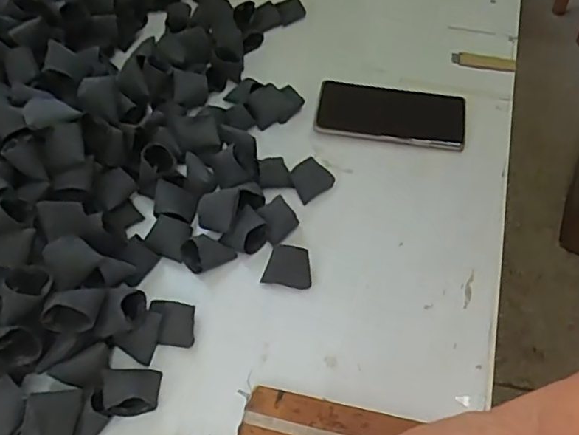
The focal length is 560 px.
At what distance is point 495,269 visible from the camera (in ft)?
1.633

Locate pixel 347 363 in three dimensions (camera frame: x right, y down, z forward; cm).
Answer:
(4.9, 12.1, 45.5)

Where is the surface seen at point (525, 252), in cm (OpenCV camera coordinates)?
(59.7, 8.7, 135.8)

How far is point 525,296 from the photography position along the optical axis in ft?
4.306

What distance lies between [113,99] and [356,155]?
0.240 meters

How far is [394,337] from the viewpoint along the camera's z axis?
18.35 inches

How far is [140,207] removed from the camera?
0.573 meters

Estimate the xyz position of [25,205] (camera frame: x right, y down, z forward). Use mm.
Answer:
(-205, -7, 476)

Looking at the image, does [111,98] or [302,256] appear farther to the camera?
[111,98]

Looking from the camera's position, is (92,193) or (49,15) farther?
(49,15)

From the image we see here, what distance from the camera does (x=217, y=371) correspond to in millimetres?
455

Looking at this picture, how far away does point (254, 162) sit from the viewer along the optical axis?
56.8 centimetres

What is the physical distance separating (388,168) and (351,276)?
135 mm

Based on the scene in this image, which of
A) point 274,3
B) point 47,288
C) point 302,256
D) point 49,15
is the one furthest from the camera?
point 274,3

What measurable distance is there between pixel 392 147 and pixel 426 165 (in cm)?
4.1

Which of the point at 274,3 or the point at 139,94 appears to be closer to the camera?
the point at 139,94

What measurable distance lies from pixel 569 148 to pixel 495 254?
4.458 ft

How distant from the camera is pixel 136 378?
1.454 ft

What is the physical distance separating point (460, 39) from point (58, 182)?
1.622 feet

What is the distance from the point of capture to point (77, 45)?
0.661 m

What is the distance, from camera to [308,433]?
0.408 m

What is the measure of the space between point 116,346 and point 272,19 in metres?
0.448

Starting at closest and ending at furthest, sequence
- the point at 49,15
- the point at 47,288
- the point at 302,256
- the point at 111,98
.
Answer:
1. the point at 47,288
2. the point at 302,256
3. the point at 111,98
4. the point at 49,15
